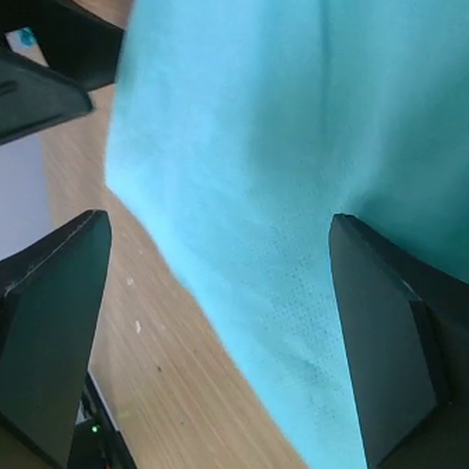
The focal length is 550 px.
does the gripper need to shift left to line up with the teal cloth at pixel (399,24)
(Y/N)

N

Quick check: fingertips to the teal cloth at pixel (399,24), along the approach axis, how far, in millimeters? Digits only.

23

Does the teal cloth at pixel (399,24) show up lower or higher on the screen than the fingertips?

higher

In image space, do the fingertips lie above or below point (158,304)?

above

